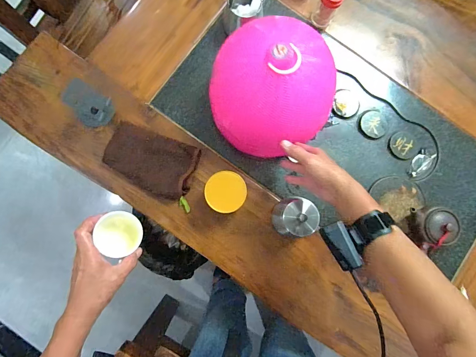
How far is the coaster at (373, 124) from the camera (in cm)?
69.7
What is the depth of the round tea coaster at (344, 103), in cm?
69.3
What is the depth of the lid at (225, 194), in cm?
57.6
